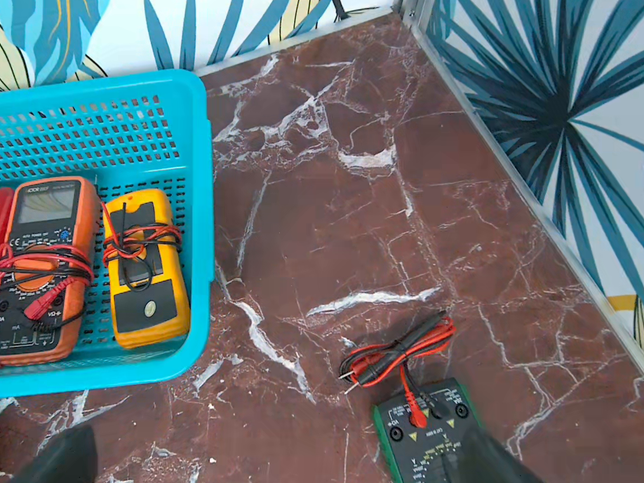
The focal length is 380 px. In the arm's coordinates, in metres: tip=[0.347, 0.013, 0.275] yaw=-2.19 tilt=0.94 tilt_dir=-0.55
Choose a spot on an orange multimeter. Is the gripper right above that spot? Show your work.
Orange multimeter: pixel (42, 268)
Going straight down, the gripper lands at: (297, 443)
Error right in the picture: about -0.234 m
Error up in the picture: about 0.133 m
Picture right, in the arm's axes = (cos(yaw), sin(yaw)) = (cos(-2.19), sin(-2.19)) = (-0.580, -0.814)
Picture up, in the arm's axes = (-sin(yaw), cos(yaw)) = (0.814, -0.580)
Move = error right * picture right + error up * picture up = -0.234 * (-0.580, -0.814) + 0.133 * (0.814, -0.580) = (0.244, 0.113) m
New position = tip + move = (0.347, 0.013) + (0.244, 0.113) = (0.591, 0.126) m
Length of the move = sqrt(0.244^2 + 0.113^2) = 0.269 m
Lined up (within 0.02 m)? 0.269 >= 0.02, so no
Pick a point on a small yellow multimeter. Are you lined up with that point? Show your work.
Small yellow multimeter: pixel (143, 238)
Going straight down, the gripper lands at: (297, 443)
Error right in the picture: about -0.145 m
Error up in the picture: about 0.163 m
Picture right, in the arm's axes = (cos(yaw), sin(yaw)) = (cos(-2.19), sin(-2.19)) = (-0.580, -0.814)
Picture up, in the arm's axes = (-sin(yaw), cos(yaw)) = (0.814, -0.580)
Move = error right * picture right + error up * picture up = -0.145 * (-0.580, -0.814) + 0.163 * (0.814, -0.580) = (0.217, 0.023) m
New position = tip + move = (0.347, 0.013) + (0.217, 0.023) = (0.564, 0.036) m
Length of the move = sqrt(0.217^2 + 0.023^2) = 0.218 m
Lined up (within 0.02 m)? 0.218 >= 0.02, so no
